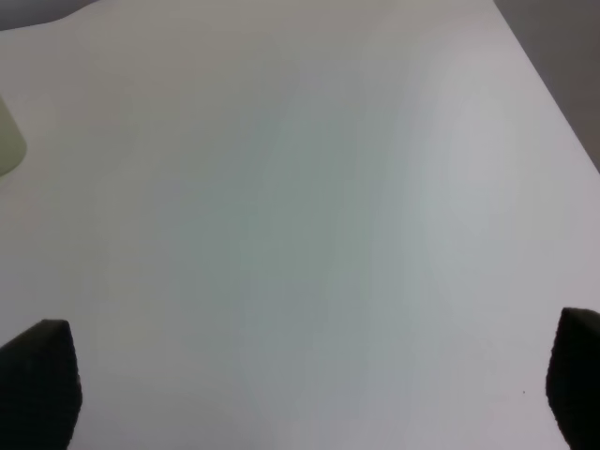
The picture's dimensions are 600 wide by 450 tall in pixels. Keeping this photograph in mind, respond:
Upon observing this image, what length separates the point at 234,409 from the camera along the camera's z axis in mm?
359

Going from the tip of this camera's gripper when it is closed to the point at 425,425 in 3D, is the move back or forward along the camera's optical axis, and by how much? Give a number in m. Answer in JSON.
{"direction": "forward", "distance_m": 0.237}

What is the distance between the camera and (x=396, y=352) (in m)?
0.387

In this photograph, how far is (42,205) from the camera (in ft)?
1.498

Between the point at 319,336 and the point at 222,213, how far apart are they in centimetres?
13.0

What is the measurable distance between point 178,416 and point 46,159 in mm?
261

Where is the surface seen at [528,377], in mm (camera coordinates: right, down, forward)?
(149, 100, 380)

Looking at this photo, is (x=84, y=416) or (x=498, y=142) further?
(x=498, y=142)

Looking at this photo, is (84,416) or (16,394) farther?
(84,416)

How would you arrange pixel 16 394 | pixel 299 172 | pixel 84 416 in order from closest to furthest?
pixel 16 394
pixel 84 416
pixel 299 172

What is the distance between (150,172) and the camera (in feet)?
1.576

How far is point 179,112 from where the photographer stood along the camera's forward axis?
0.529m

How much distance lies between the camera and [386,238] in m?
0.446

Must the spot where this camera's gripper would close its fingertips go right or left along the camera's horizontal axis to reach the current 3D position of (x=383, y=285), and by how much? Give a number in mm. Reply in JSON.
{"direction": "right", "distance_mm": 58}

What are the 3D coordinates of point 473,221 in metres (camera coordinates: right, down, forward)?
(0.138, -0.003, 0.459)

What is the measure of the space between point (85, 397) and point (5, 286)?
11.0 cm

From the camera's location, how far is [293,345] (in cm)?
38.7

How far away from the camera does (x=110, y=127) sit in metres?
0.515

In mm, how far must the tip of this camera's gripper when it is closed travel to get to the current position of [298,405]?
256

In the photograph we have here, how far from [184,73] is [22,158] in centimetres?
17.2

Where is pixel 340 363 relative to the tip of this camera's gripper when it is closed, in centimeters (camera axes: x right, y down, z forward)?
(2.3, 6.2, 26.0)

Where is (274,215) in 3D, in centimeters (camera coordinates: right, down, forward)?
(-2.2, -0.9, 45.6)

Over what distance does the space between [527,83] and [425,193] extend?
186 millimetres

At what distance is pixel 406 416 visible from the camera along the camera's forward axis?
360 mm

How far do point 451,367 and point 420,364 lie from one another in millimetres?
21

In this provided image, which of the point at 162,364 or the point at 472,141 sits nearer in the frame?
the point at 162,364

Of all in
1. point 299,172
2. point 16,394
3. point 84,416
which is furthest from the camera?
point 299,172
